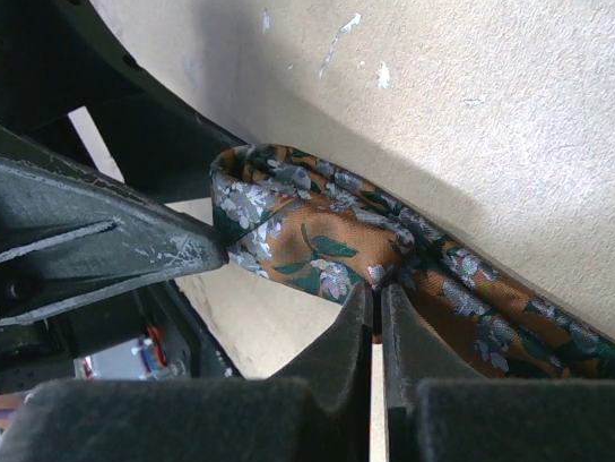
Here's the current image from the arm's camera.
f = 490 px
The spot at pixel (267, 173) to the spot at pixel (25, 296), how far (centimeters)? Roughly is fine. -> 9 cm
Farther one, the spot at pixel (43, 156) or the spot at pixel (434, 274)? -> the spot at pixel (43, 156)
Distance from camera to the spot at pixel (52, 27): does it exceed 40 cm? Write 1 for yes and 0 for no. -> 0
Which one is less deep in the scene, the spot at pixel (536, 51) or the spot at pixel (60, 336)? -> the spot at pixel (536, 51)
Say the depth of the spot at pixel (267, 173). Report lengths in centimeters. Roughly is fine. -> 18 cm
